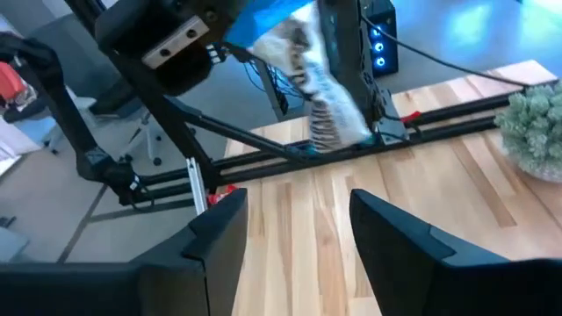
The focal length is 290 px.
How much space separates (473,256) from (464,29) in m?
2.965

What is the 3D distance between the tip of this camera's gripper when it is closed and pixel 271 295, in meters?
0.418

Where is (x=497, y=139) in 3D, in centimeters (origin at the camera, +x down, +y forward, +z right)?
(-3.2, 53.3, 41.1)

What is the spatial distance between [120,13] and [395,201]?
1.621 feet

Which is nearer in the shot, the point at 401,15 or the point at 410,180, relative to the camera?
the point at 410,180

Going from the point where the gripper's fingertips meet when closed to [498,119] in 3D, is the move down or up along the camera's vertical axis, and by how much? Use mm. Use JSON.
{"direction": "up", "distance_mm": 77}

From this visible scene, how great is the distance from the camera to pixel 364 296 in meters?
0.423

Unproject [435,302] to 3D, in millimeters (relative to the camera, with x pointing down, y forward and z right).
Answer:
(32, 61, 34)

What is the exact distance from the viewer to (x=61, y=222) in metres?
2.242

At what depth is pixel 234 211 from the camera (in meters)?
0.084

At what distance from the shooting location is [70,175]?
275.0cm

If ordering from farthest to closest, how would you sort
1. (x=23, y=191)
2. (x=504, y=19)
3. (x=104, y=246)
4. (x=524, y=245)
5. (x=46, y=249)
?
(x=23, y=191) > (x=504, y=19) > (x=46, y=249) > (x=104, y=246) > (x=524, y=245)

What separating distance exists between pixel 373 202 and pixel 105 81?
2.670 metres

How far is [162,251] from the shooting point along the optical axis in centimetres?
6.1

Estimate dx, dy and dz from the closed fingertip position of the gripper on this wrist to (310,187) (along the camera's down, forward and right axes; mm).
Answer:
(47, 493, 54)

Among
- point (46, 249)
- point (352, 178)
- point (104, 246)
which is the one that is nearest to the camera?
point (352, 178)

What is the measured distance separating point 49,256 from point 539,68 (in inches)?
108.19

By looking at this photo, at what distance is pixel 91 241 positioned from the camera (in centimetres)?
196.4

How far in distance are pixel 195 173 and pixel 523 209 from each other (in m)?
0.595

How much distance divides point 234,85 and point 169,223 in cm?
150.4

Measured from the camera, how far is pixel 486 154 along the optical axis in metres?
0.517

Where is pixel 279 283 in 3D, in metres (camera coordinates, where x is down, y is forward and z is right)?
(0.214, 0.478, 0.000)

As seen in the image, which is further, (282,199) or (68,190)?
(68,190)

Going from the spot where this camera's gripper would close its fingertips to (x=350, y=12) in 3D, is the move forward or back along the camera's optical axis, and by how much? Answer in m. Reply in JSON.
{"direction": "forward", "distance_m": 0.330}

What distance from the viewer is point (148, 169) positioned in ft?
7.696

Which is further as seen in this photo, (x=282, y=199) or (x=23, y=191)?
(x=23, y=191)

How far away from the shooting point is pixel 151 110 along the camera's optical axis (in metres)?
0.532
